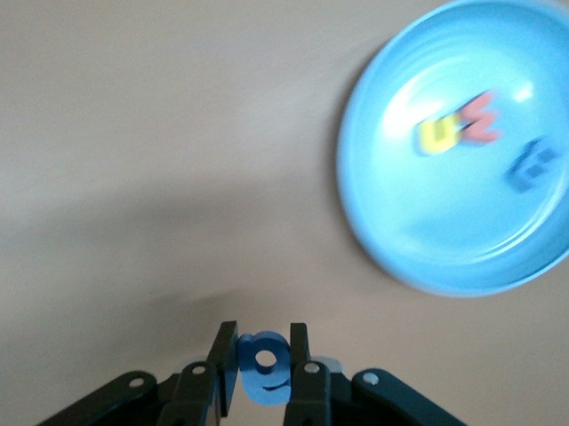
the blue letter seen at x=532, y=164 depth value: 25.1 cm.
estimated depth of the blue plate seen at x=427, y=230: 25.3 cm.
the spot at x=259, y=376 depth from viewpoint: 14.0 cm.
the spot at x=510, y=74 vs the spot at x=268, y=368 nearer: The spot at x=268, y=368.
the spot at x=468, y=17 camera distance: 22.3 cm.
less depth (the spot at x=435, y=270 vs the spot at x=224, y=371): The spot at x=224, y=371.
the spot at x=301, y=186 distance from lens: 24.6 cm.
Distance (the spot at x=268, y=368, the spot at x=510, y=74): 25.4 cm.
